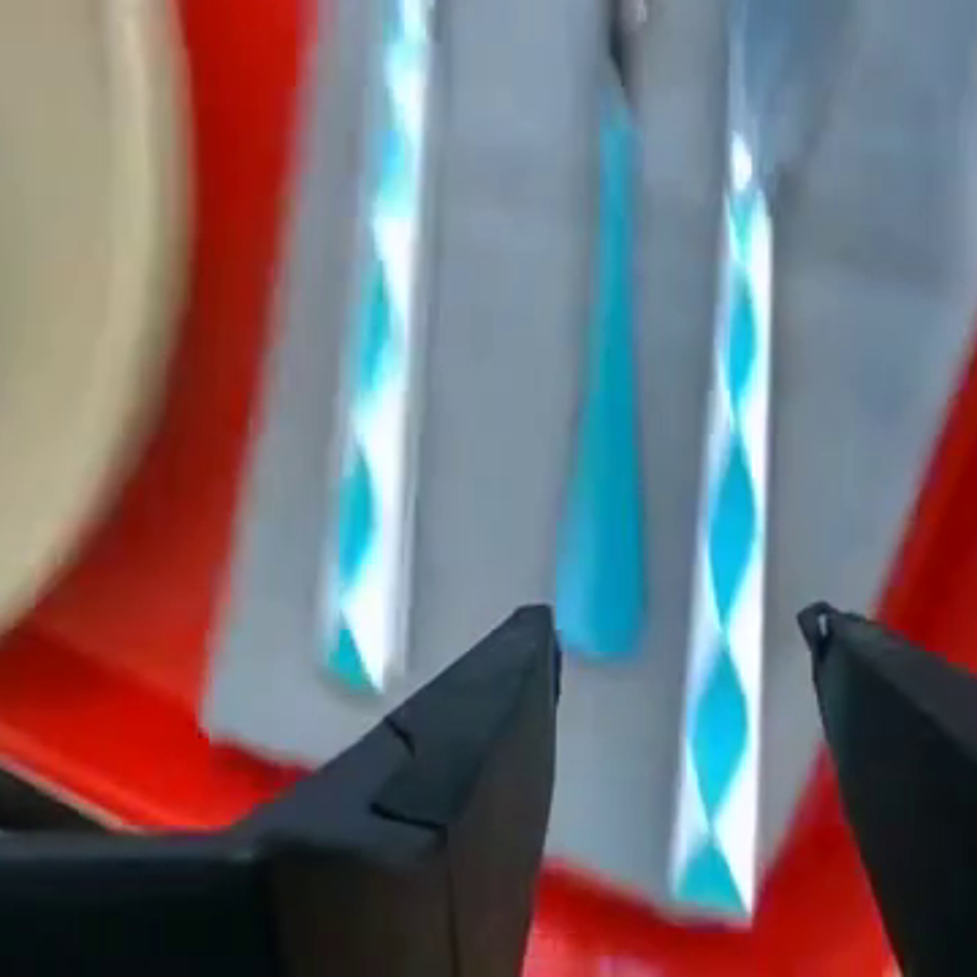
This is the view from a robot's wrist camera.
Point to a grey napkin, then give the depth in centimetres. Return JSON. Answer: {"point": [872, 299], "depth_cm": 14}
